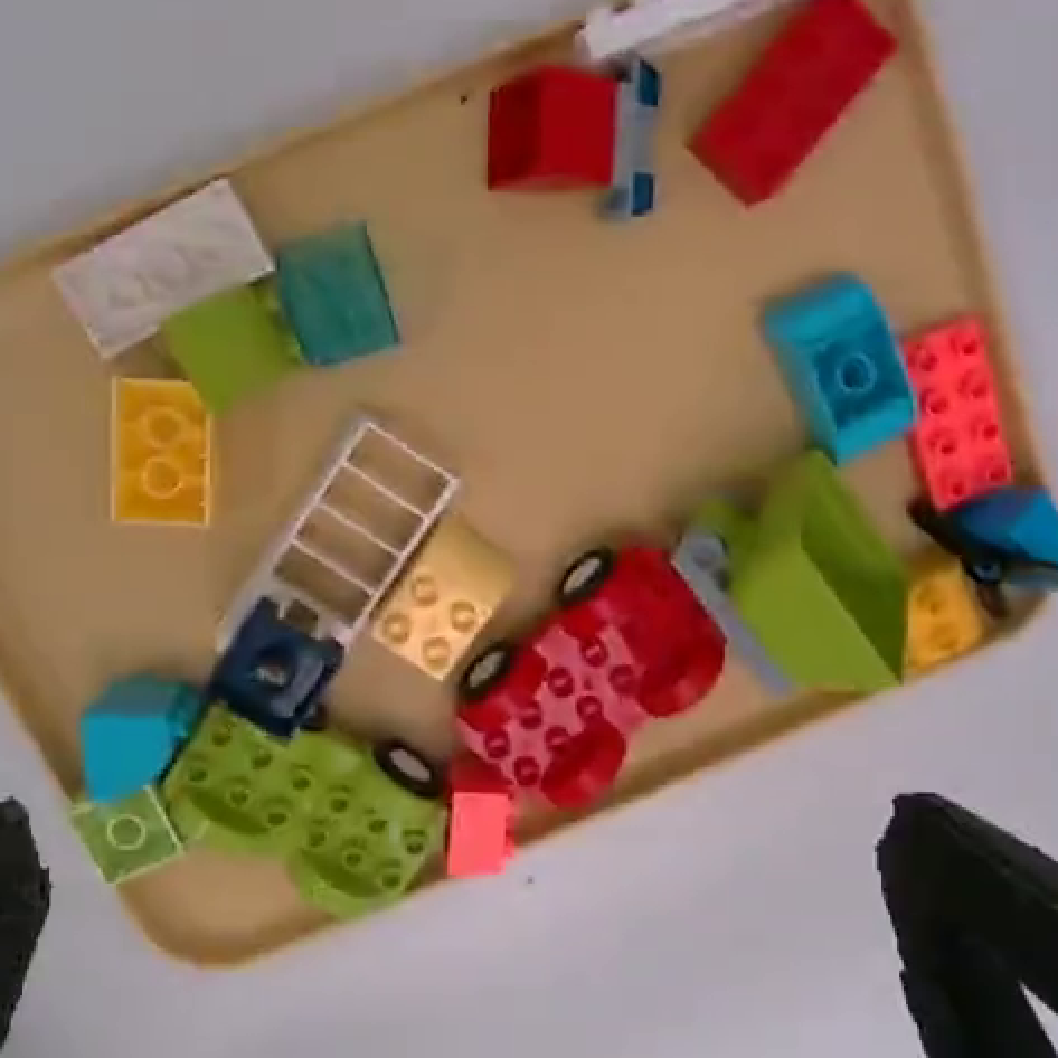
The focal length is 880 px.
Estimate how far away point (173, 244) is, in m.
0.287
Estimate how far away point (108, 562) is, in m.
0.317
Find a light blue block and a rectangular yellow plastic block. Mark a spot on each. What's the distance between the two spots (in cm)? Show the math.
Light blue block: at (828, 332), depth ≈ 30.2 cm
Rectangular yellow plastic block: at (162, 421), depth ≈ 29.1 cm
Gap across the image ≈ 23.0 cm
Depth gap = 30.2 - 29.1 = 1.1 cm
Total distance = sqrt(gap across the image^2 + depth gap^2) = sqrt(23.0^2 + 1.1^2) = 23.0 cm
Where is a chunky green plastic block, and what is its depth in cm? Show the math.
Location: (817, 582)
Edge pixels: (770, 492), (873, 690)
Span in the image = sqrt((873 - 770)^2 + (690 - 492)^2) = 223 px
True span ≈ 7.4 cm
Depth = focal length * true span / span in the image = 880 * 7.4 / 223 = 29.2 cm
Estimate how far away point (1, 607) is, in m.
0.316
